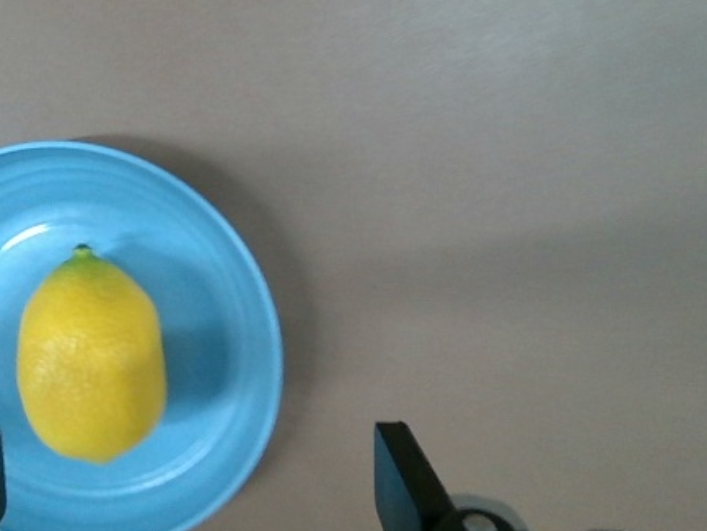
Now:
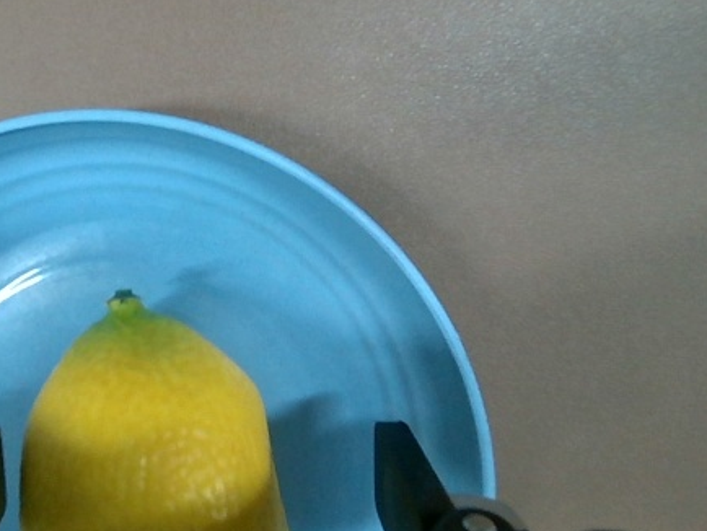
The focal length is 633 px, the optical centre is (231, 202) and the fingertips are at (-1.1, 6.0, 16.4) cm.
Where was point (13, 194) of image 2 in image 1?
[23, 182]
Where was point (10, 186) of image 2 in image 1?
[22, 177]
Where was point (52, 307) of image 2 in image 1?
[44, 249]
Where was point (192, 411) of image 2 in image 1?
[108, 309]
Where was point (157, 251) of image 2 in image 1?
[107, 221]
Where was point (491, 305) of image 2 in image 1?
[305, 275]
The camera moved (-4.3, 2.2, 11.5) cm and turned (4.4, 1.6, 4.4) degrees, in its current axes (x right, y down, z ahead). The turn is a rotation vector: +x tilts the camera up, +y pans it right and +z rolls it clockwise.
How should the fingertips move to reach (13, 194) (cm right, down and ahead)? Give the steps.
In image 1: (23, 182)
Lens distortion: small
With the camera's turn undone = (23, 182) rotated by (-4.4, -1.6, -4.4) degrees = (4, 248)
Parallax in y = 248 - 194 = 54 px
Pixels from centre = 248 - 202 = 46 px
Depth = (focal length * move down - pixels from centre * move ahead) / parallax = (633 * 2.2 - 46 * 11.5) / 54 = (1392.6 - 529) / 54 = 863.6 / 54 = 16.0 cm
Right of the camera = (x - centre x) * depth / focal length = (13 - 231) * 16.0 / 633 = -5.5 cm
Down from the camera = (y - centre y) * depth / focal length = (194 - 202) * 16.0 / 633 = -0.2 cm
From the fingertips = (right, down, depth) - fingertips = (-5.5, -0.2, 16.0) - (-1.1, 6.0, 16.4) = (-4.4, -6.2, -0.4) cm
Between the fingers? no
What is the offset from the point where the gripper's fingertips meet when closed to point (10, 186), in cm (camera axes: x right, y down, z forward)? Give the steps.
In image 1: (22, 177)
Lens distortion: small
With the camera's turn undone = (22, 177) rotated by (-4.4, -1.6, -4.4) degrees = (3, 243)
Parallax in y = 243 - 186 = 57 px
Pixels from centre = 243 - 202 = 41 px
Depth = (focal length * move down - pixels from centre * move ahead) / parallax = (633 * 2.2 - 41 * 11.5) / 57 = (1392.6 - 471.5) / 57 = 921.1 / 57 = 16.2 cm
Right of the camera = (x - centre x) * depth / focal length = (10 - 231) * 16.2 / 633 = -5.7 cm
Down from the camera = (y - centre y) * depth / focal length = (186 - 202) * 16.2 / 633 = -0.4 cm
From the fingertips = (right, down, depth) - fingertips = (-5.7, -0.4, 16.2) - (-1.1, 6.0, 16.4) = (-4.6, -6.4, -0.2) cm
Between the fingers? no
